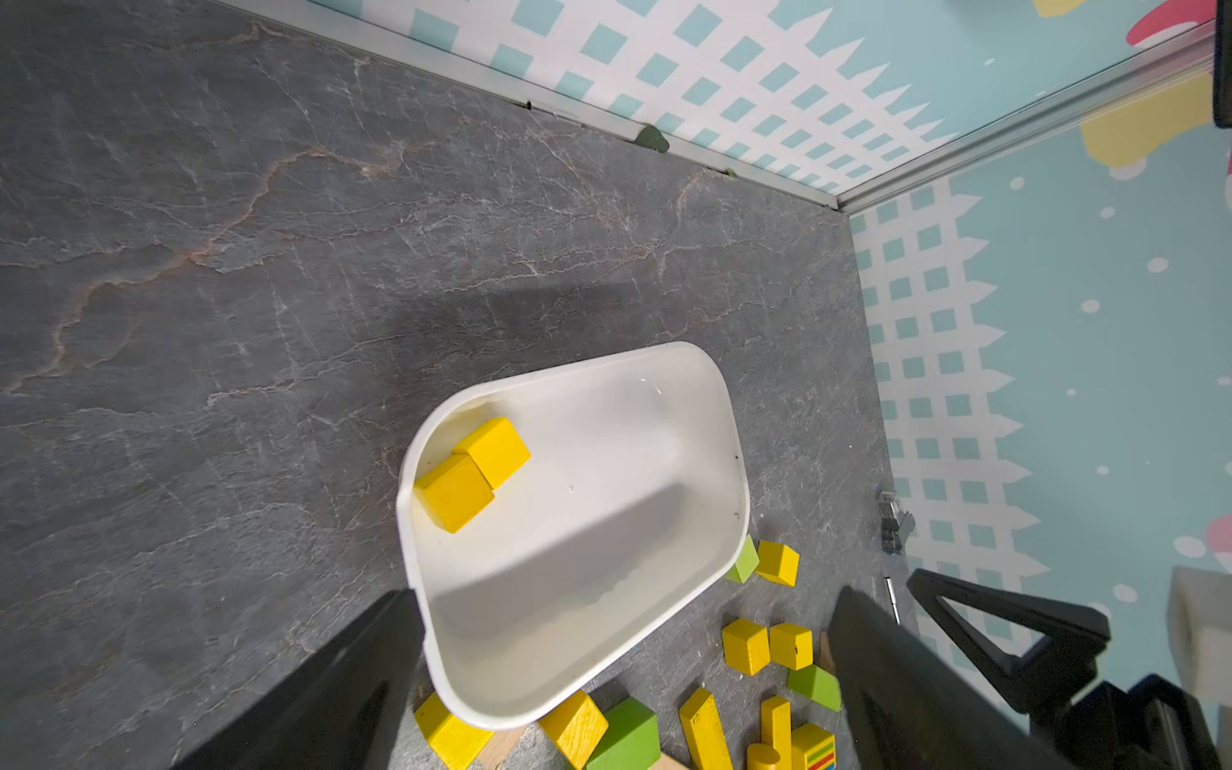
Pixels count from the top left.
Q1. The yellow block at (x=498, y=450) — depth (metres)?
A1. roughly 0.260m

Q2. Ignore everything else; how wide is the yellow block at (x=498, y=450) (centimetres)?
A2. roughly 3.0cm

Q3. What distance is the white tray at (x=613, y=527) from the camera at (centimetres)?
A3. roughly 33.5cm

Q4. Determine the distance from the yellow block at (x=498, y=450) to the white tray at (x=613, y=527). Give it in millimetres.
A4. roughly 122mm

